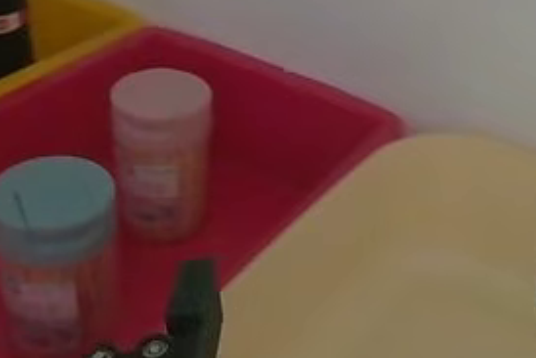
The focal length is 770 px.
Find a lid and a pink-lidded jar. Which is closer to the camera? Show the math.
Lid: pixel (53, 202), depth ≈ 30.1 cm
Pink-lidded jar: pixel (161, 104), depth ≈ 37.4 cm
Depths: 30.1 < 37.4
Closer: lid
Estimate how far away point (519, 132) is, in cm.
39.8
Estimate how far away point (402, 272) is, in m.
0.40
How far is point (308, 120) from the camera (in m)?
0.43
